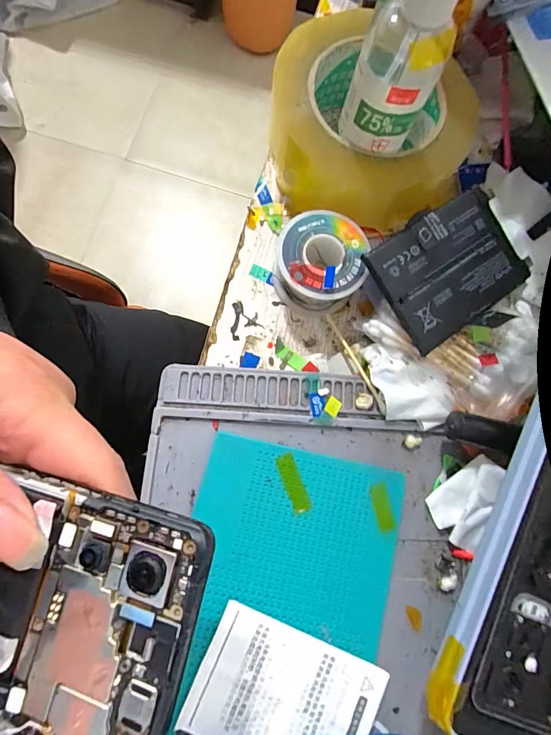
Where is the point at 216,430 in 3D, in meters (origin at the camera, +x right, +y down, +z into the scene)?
(-0.034, 0.036, 0.208)

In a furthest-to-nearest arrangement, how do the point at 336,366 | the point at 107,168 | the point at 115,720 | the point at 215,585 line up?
the point at 107,168 > the point at 336,366 > the point at 215,585 > the point at 115,720

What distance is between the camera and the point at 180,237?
1.073 metres

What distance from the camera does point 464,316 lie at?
20.9 centimetres

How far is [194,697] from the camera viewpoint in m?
0.175

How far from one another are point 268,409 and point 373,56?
185mm

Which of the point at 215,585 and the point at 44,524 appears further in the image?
the point at 215,585

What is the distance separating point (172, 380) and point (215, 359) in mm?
28

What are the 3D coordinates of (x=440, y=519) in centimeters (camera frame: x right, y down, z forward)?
(9.3, 8.5, 20.5)

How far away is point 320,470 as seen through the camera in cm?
20.4

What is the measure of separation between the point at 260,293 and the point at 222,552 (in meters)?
0.151

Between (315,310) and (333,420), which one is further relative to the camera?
(315,310)

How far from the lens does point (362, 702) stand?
0.183 metres

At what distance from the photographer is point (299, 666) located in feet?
0.598

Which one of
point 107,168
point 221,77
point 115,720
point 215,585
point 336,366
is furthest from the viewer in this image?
point 221,77

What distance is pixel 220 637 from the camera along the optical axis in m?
0.181

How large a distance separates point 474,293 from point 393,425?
3.54 inches

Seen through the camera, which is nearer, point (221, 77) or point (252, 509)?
point (252, 509)

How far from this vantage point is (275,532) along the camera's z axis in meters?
0.196

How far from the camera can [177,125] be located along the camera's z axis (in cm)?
112.2

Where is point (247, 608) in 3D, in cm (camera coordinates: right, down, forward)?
(-1.4, 12.2, 18.5)

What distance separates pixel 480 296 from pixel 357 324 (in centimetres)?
7.1

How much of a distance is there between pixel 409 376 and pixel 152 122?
1.293 metres
